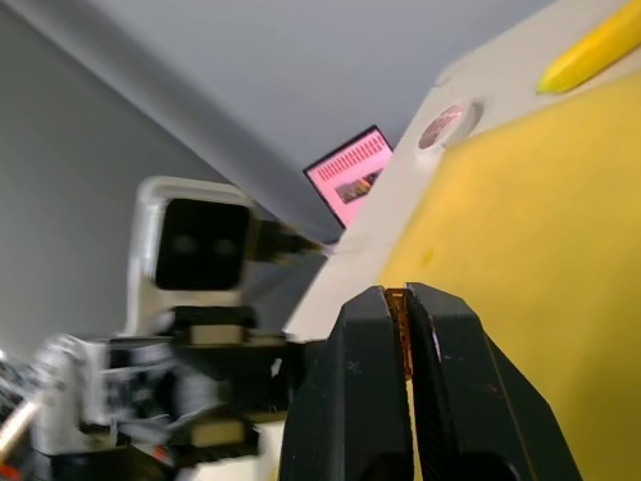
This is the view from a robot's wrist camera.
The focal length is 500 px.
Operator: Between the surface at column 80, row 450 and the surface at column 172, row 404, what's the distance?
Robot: Just about 130 mm.
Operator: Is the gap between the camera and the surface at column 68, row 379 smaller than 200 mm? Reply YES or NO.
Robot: NO
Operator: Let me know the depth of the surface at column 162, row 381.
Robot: Somewhere near 179 mm.
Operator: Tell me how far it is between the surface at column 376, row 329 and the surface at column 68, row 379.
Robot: About 242 mm.
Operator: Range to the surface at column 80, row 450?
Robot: Approximately 268 mm.
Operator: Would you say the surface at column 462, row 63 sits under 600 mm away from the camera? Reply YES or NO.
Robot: NO
